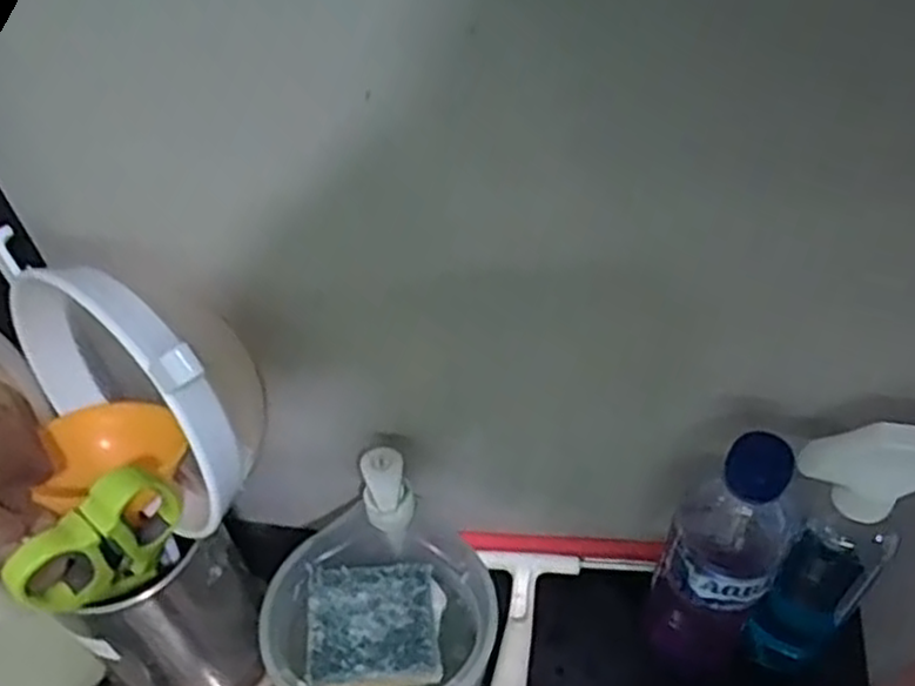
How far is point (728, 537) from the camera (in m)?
0.467
